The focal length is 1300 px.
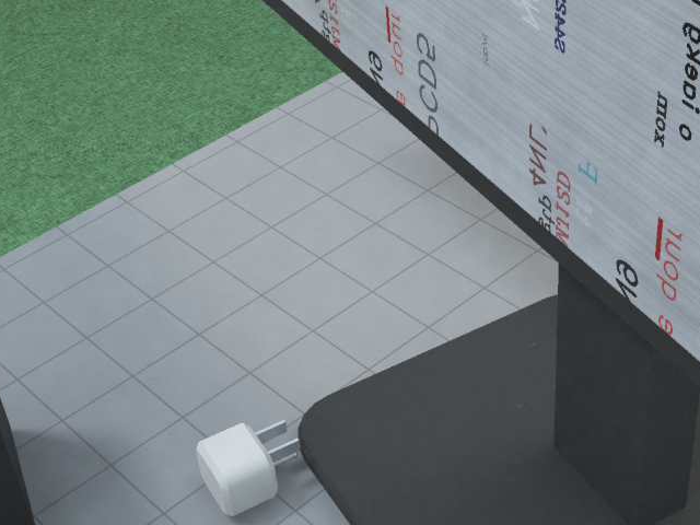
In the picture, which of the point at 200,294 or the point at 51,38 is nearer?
the point at 200,294

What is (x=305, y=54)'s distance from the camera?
8.803 feet

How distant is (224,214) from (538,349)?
0.20 m

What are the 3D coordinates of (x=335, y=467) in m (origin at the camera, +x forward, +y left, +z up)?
(0.553, 0.006, -0.087)

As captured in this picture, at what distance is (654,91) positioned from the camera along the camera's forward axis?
37.7 cm

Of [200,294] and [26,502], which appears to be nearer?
[26,502]

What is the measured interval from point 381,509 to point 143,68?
225.7 centimetres

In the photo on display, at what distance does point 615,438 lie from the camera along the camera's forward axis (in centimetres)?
49.9

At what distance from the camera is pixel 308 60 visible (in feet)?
8.73

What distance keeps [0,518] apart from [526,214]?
0.25 metres

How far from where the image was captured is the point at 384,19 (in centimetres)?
52.3

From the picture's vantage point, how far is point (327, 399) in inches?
23.01

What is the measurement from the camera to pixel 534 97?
1.443ft

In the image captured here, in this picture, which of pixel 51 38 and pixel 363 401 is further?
pixel 51 38

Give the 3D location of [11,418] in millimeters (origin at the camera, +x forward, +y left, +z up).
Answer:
(606, 157, -72)

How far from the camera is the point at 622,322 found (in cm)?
46.2

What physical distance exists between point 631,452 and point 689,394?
0.107 ft

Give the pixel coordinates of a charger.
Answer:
(243, 465)
